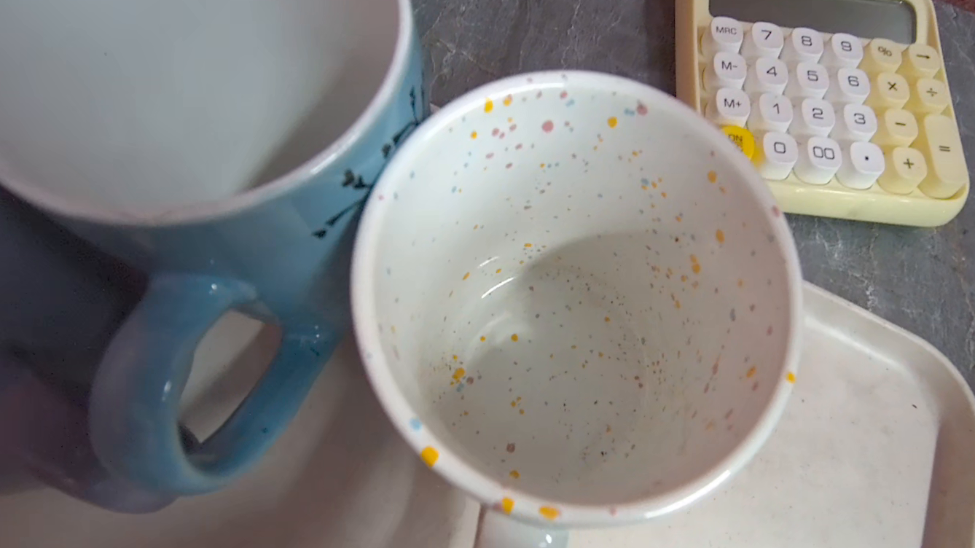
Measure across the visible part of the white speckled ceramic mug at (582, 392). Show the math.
Physical size ≈ 7.6 cm
Endpoints: (401, 431), (799, 347)
Size in pixels = √((799 − 401)² + (431 − 347)²) = 407 px
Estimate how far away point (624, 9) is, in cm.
25.3
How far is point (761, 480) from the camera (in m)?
0.18
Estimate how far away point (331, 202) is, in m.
0.09
